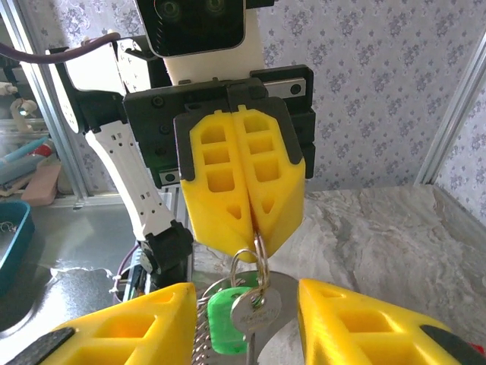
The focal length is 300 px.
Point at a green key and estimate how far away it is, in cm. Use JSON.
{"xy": [226, 338], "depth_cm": 11.1}
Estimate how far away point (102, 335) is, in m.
0.065
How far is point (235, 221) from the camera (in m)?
0.108
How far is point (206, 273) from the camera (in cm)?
61.5
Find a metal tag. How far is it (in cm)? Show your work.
Location: (255, 311)
Edge pixels: (233, 324), (279, 295)
Apparent size = √((279 - 233)² + (324 - 295)²) = 54 px
Physical size ≈ 1.9 cm
Depth = focal length × physical size / apparent size = 300 × 1.9 / 54 = 10.6 cm
